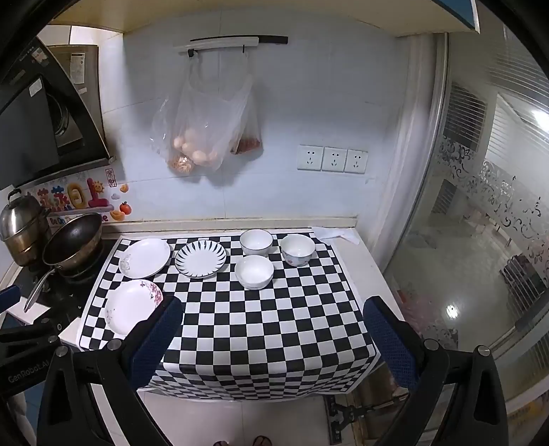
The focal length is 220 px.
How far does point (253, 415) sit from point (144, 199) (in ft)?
3.832

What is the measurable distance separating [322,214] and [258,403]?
102.6 cm

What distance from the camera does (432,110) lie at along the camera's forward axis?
470mm

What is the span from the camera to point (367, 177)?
0.778 metres

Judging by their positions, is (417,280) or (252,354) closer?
(252,354)

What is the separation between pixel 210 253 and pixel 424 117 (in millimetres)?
841

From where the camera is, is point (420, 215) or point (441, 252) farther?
point (420, 215)

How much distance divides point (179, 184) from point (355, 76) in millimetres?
713

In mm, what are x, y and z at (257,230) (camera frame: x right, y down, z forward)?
(-59, 27, 754)

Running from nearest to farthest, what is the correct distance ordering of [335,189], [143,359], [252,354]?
[143,359], [252,354], [335,189]

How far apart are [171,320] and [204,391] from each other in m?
0.626

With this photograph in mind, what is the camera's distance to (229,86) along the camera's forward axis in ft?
1.699

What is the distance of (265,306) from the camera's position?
1.869 feet

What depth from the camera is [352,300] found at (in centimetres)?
58.9

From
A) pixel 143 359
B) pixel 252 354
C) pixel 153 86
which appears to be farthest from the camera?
pixel 153 86

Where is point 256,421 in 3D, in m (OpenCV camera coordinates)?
(-0.093, 1.019, 0.767)

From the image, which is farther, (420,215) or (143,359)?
(420,215)

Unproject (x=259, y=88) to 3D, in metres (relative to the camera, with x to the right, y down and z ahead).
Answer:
(-0.045, -0.408, 0.569)

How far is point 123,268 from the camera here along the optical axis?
62.4 cm

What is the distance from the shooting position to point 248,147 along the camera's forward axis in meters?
0.649

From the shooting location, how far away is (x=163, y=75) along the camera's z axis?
49.4cm

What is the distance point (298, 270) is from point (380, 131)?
57.3 cm

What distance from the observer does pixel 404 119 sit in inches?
21.71
